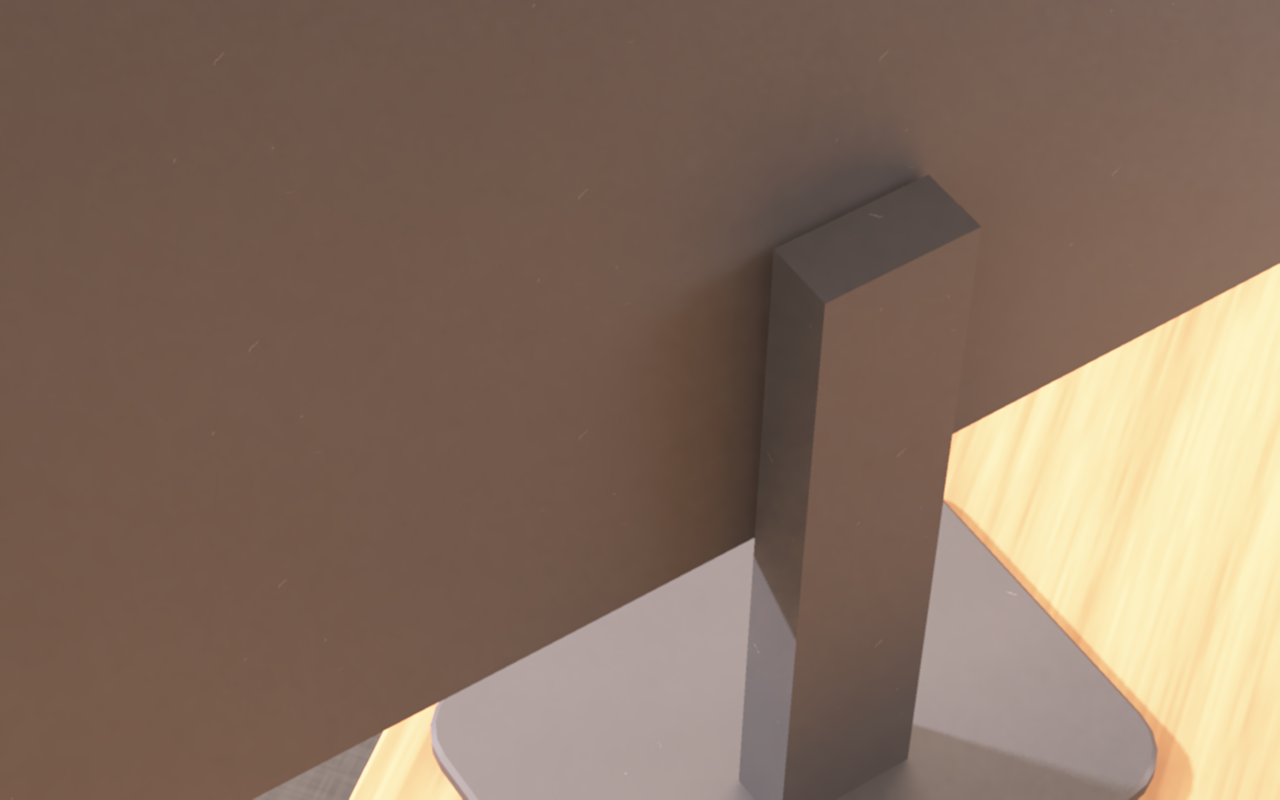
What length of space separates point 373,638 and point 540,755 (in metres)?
0.21

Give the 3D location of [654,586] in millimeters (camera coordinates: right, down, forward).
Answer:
(5, 58, 975)

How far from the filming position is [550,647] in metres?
1.13

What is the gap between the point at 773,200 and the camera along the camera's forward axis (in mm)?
873

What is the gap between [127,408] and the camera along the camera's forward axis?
77.3cm

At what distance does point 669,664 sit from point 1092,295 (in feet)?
0.72

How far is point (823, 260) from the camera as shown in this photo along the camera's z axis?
884mm

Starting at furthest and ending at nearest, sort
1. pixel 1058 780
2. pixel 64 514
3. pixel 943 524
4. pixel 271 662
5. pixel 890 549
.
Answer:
pixel 943 524, pixel 1058 780, pixel 890 549, pixel 271 662, pixel 64 514

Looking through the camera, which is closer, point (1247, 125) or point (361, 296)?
point (361, 296)

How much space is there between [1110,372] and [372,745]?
0.76m

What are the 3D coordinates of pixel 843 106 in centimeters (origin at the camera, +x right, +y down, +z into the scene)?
(5.6, -8.1, 86.2)

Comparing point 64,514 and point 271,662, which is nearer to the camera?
point 64,514

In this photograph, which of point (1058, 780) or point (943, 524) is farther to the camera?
point (943, 524)

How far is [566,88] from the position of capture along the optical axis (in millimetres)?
789

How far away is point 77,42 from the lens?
2.238ft

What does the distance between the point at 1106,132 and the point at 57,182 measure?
1.205 feet

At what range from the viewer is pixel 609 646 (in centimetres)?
112.8

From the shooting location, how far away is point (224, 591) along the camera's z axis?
847 mm

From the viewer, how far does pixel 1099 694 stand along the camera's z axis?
3.665 feet

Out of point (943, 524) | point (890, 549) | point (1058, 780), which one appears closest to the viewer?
point (890, 549)

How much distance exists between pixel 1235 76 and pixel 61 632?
0.40 meters

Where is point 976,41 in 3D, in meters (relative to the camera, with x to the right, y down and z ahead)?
(0.095, -0.101, 0.878)

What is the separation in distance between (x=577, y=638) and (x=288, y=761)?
225 mm
